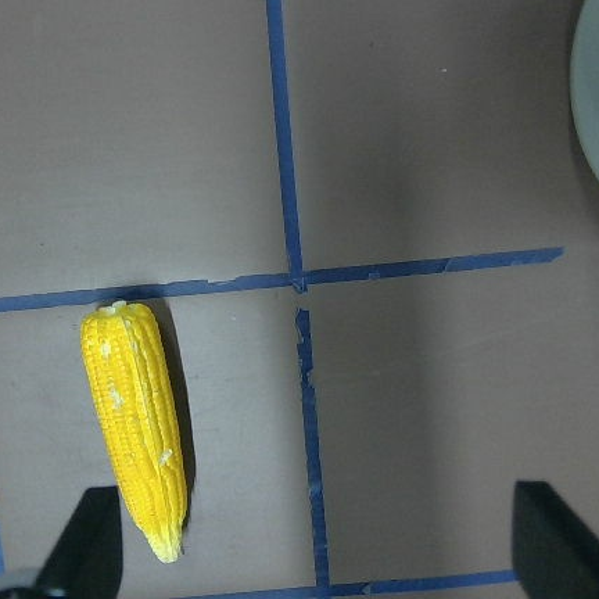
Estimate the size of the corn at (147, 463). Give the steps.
Real size ≈ 18.5 cm
Endpoints: (112, 306), (169, 561)
Size in pixels = √((169 − 112)² + (561 − 306)²) = 261 px
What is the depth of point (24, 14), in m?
0.423
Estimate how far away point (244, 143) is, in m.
0.435
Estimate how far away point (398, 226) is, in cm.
44.4
